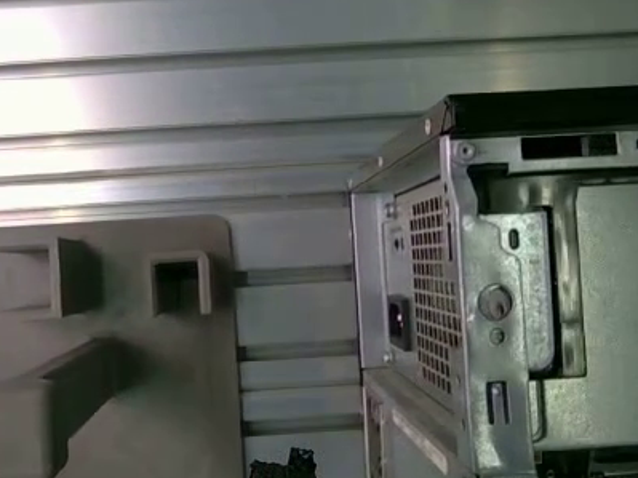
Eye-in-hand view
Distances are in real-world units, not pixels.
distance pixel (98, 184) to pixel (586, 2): 29cm
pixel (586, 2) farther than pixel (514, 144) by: 19cm
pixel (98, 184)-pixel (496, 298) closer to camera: pixel (496, 298)
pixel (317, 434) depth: 34cm
